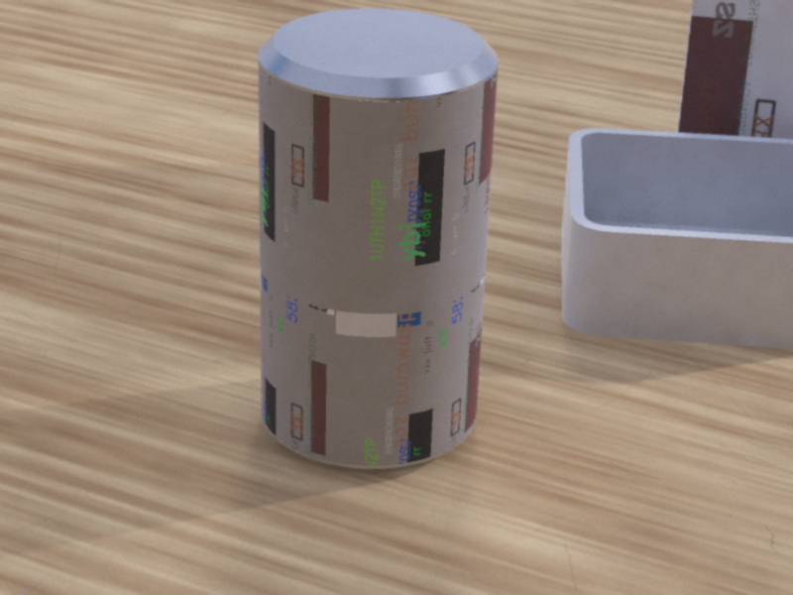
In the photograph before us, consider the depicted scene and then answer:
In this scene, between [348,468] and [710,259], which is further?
[710,259]

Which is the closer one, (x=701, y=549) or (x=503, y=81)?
(x=701, y=549)

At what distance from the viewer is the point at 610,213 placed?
25.42 inches

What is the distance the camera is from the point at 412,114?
43.9 centimetres

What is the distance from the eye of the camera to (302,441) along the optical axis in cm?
49.0

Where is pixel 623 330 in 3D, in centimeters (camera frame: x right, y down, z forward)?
(7.7, 1.1, 57.0)

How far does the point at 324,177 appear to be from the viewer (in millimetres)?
448

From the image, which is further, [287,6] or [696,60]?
[287,6]

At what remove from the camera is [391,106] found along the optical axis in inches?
17.18

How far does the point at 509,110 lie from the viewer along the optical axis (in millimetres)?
757

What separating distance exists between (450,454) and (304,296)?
2.84 inches

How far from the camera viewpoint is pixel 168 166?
0.690m

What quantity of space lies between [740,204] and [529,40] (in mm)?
234

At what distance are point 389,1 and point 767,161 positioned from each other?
318mm

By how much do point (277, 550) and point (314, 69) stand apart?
0.426ft

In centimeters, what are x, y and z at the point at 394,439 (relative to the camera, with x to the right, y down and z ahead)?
(-0.1, 4.1, 48.4)

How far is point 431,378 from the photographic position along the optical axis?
48.0 centimetres
